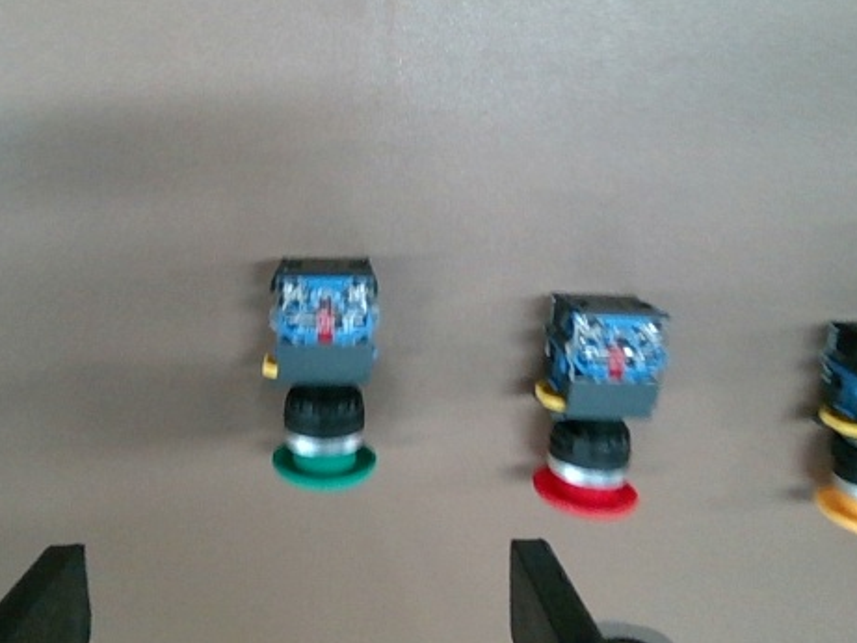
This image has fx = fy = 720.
**Question:** My fingers need to get to the red-capped button at (x=592, y=402). Left or right, up or down, forward or back, by how much each, in centimetres?
**Answer:** Right 9.7 cm / up 1.1 cm / forward 8.7 cm

**Question:** What's the along-axis gap between the gripper tips and the green-capped button at (x=326, y=383), in centimetres?
**Answer:** 9.2 cm

**Question:** Is the gripper's aim off the green-capped button at (x=326, y=383) by no more than 3 cm? Answer yes or no.
**Answer:** Yes

